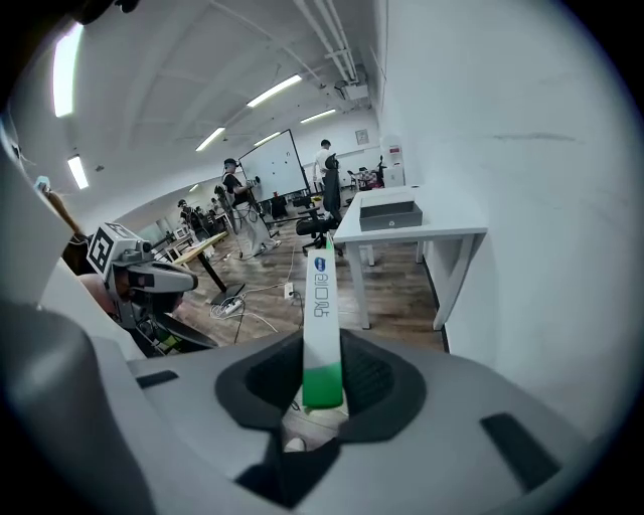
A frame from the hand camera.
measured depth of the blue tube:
not found
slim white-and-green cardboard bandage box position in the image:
(319, 303)
